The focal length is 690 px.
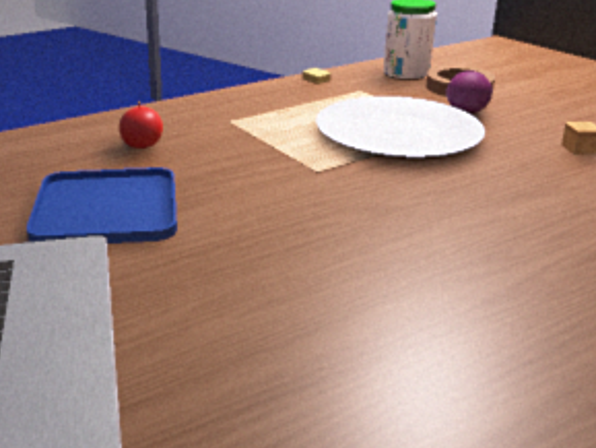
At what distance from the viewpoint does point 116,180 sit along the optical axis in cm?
84.7

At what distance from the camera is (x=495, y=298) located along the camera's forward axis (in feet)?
2.222

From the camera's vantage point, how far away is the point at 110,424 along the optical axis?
49.0 centimetres

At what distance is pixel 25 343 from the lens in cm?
55.6

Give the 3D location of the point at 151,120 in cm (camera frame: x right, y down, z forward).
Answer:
(-19.9, -14.0, 91.5)

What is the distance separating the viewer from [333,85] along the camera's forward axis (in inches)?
47.70

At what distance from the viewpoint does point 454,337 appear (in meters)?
0.623

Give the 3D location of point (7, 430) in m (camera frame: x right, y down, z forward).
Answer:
(-0.205, 0.146, 0.476)

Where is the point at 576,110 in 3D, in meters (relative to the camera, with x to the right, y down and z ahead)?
(0.420, -0.178, 1.130)

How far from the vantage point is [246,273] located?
0.688 metres

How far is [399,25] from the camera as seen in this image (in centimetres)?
119.9

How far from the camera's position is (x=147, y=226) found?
2.469 ft
